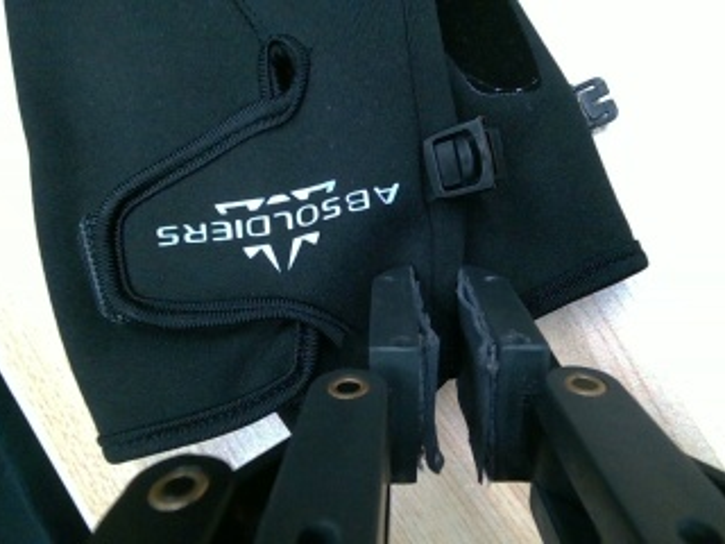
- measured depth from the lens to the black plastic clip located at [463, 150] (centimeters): 9.0
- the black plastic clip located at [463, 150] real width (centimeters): 1.4
